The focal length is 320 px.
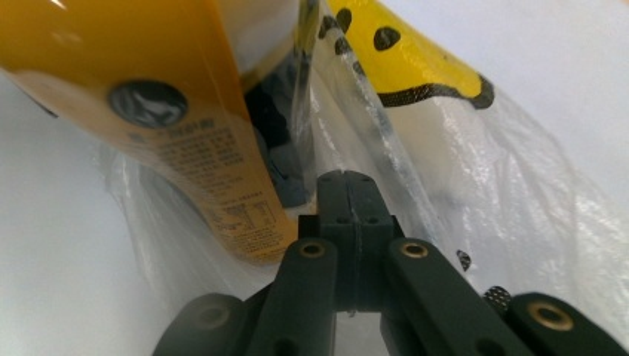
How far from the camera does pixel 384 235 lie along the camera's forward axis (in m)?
0.08

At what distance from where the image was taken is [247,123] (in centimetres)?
6.1

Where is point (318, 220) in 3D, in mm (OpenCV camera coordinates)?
(1, 11, 85)

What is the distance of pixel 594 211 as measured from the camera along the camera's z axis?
153mm

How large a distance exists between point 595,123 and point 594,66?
44 mm

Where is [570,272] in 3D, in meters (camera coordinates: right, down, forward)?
(0.106, 0.039, 0.132)

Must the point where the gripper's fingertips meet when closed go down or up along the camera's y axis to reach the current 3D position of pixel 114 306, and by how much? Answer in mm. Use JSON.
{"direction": "down", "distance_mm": 50}

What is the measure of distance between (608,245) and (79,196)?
258 millimetres

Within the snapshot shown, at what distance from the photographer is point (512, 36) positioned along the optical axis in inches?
8.10

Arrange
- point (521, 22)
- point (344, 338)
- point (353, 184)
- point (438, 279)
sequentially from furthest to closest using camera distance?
point (521, 22) → point (344, 338) → point (353, 184) → point (438, 279)

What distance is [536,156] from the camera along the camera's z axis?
16.6 centimetres

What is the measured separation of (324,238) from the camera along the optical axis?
0.08 meters

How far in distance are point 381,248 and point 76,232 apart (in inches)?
6.30

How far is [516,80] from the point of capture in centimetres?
19.1

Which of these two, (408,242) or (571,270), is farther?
(571,270)

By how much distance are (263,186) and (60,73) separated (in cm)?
5.3

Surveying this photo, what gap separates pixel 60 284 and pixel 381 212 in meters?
0.16

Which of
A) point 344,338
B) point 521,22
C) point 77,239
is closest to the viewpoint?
point 344,338

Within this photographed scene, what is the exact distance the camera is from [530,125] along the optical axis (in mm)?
177

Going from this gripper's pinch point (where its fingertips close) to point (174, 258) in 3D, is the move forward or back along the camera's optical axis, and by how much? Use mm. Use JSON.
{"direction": "forward", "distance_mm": 36}

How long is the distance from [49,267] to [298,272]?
15.5 cm

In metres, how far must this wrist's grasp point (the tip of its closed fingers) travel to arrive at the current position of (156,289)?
0.10

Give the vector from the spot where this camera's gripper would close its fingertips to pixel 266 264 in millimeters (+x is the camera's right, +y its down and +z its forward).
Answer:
(-28, 27, 20)

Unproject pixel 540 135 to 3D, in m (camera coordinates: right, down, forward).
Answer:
(0.124, -0.023, 0.174)

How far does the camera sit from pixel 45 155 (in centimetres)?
18.3

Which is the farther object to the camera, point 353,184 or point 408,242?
point 353,184
